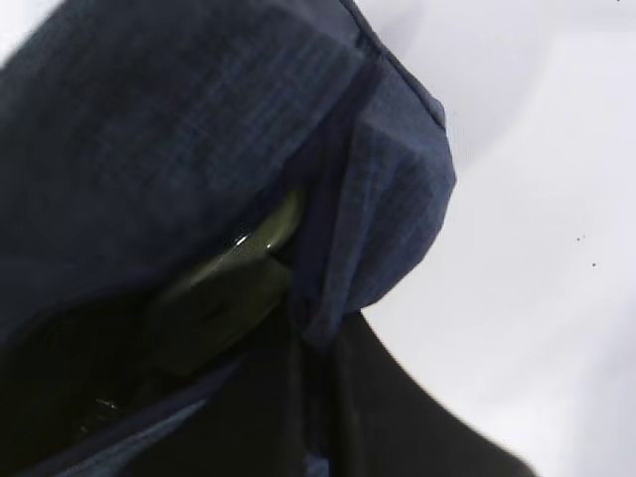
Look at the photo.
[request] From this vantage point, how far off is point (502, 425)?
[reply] About 32.7 centimeters.
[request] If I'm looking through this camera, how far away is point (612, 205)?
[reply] About 31.4 centimeters.
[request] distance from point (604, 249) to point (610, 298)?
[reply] About 3.2 centimeters.
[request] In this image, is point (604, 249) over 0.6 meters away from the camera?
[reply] Nope.
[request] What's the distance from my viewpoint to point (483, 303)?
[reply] About 32.4 centimeters.
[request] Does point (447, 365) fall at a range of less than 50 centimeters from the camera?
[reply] Yep.
